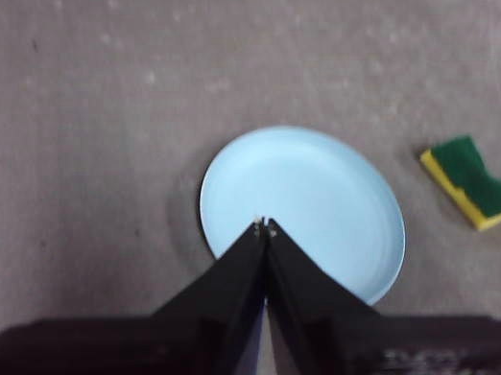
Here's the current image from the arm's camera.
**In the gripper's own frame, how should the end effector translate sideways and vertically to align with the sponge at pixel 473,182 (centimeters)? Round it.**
23 cm to the right and 13 cm down

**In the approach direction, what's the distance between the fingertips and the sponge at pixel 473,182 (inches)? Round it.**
13 in

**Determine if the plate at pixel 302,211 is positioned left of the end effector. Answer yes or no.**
no

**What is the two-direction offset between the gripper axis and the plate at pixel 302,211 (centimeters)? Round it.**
4 cm to the right and 14 cm down

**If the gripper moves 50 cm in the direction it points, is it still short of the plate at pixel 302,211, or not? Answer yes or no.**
no

